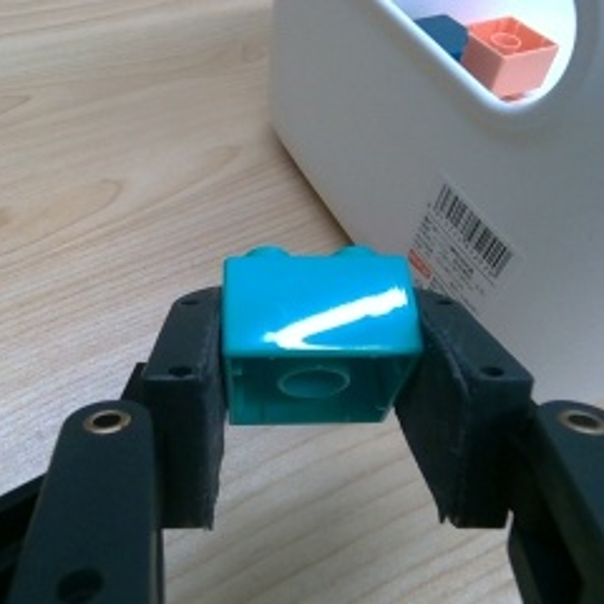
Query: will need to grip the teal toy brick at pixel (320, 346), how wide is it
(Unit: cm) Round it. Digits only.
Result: 3
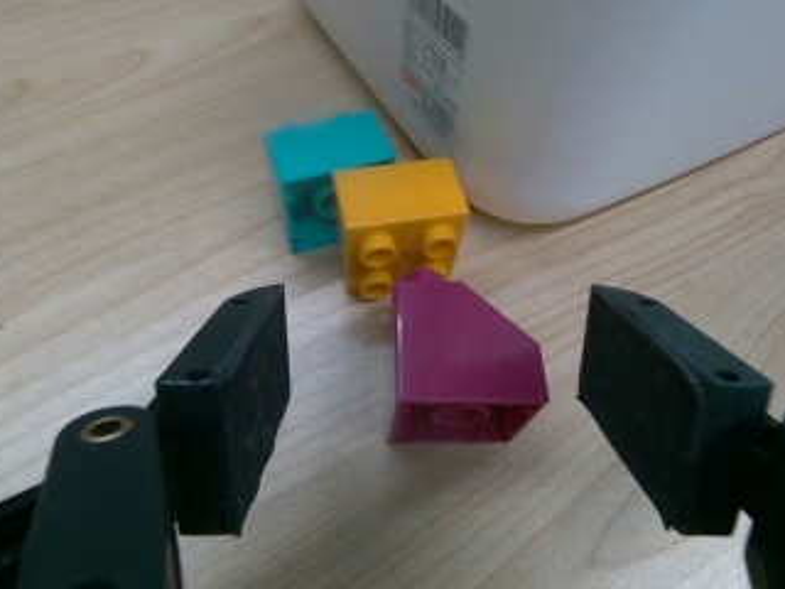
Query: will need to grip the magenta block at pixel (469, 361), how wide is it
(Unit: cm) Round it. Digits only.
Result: 3
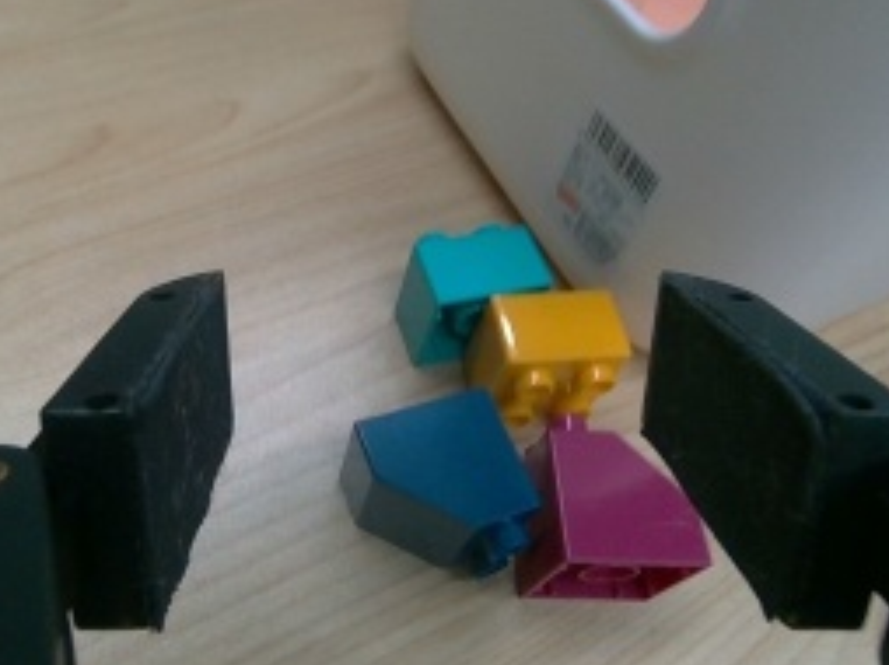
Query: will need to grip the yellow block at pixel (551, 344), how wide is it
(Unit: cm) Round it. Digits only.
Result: 4
